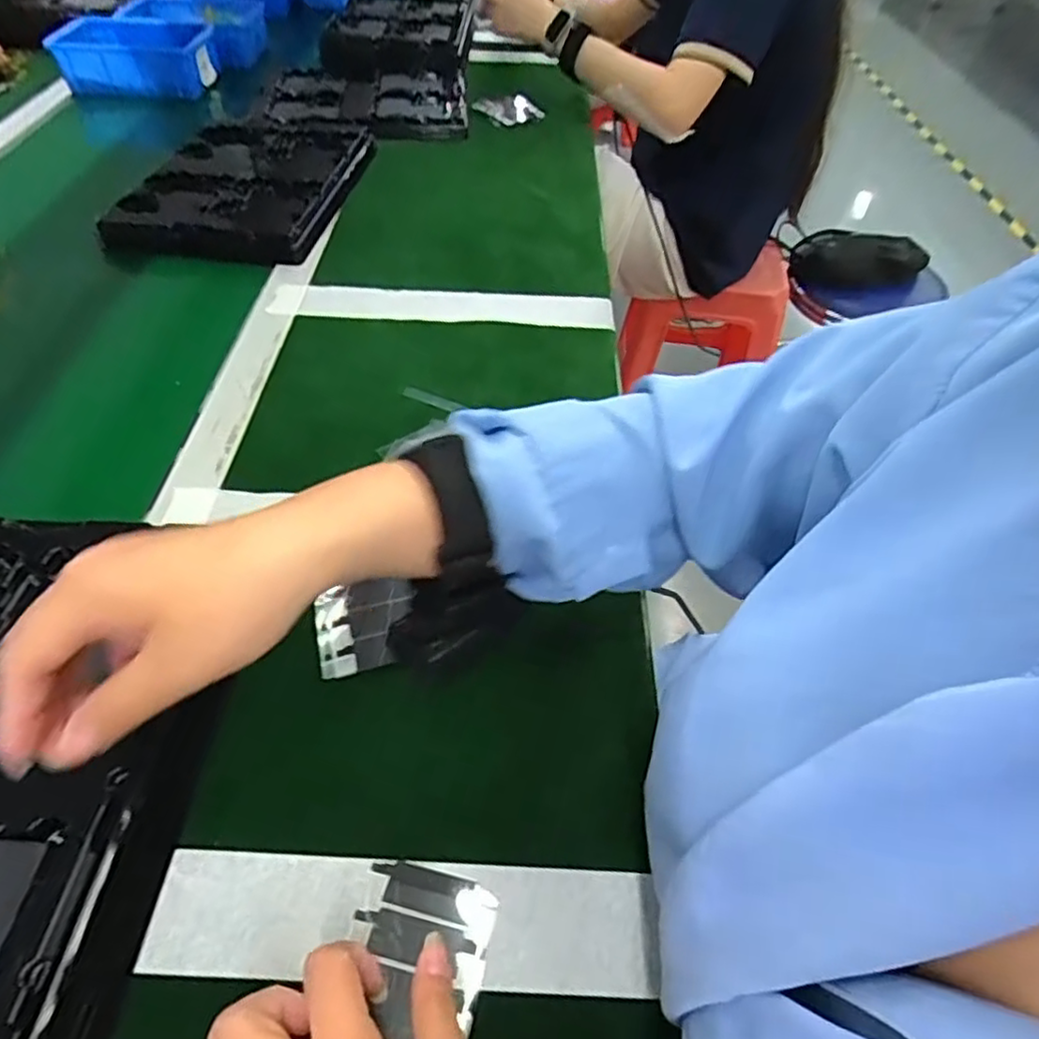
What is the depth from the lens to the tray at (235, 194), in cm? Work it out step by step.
Opposite edges: (99, 235), (372, 137)
Physical size across the view: about 33.0 cm
Size in the image = sqrt((372 - 99)^2 + (235 - 137)^2) = 290 px
Focal length: about 670 px
Depth = focal length * physical size / size in the image = 670 * 33.0 / 290 = 76.2 cm
